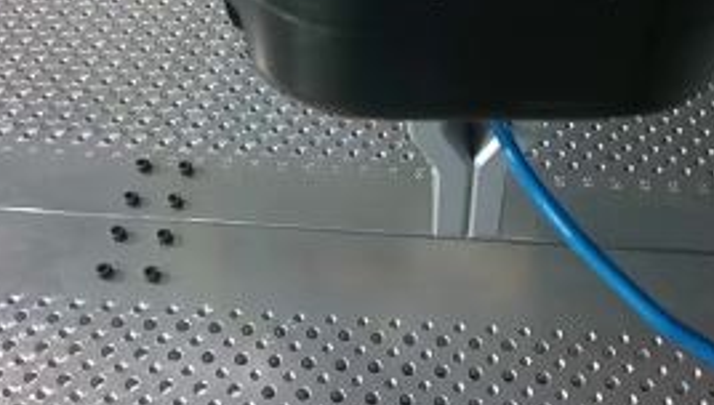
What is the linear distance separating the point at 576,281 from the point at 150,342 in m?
0.269

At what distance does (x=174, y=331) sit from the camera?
502 millimetres

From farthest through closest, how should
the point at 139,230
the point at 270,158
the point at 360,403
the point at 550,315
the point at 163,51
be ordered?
the point at 163,51
the point at 270,158
the point at 139,230
the point at 550,315
the point at 360,403

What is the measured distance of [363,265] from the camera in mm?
529

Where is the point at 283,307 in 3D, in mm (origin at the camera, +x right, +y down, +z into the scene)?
(-46, 66, 511)

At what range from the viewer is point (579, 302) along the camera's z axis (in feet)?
1.662

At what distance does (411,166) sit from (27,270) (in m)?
0.263

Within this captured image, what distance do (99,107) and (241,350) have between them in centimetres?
24.4

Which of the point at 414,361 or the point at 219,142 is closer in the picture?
the point at 414,361

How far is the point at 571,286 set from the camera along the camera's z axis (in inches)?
20.21

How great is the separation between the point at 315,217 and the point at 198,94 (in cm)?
15.4

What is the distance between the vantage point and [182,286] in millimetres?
524

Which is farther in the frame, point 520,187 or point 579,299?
point 520,187

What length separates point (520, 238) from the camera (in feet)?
1.766

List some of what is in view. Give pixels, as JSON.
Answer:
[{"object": "blue cable", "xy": [632, 307]}]

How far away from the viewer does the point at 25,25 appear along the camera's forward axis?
69.0 cm

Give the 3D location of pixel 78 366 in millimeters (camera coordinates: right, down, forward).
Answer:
(-164, 97, 491)

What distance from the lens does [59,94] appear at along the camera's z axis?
2.089 ft
